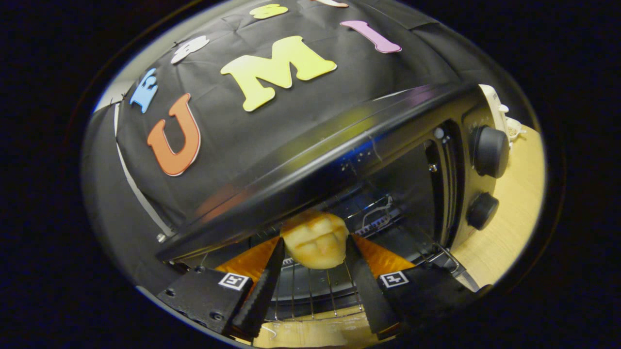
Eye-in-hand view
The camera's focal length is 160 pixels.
Q: Roughly how much farther back than the spot at (321, 223) is the spot at (233, 129) (centimetres)? Round it.
A: 29 cm.
Q: Range to the spot at (336, 99) (centimetres)? Round it.
A: 41 cm.
Q: Let me know the depth of the spot at (373, 253). [centimetres] Round it.
A: 11 cm.
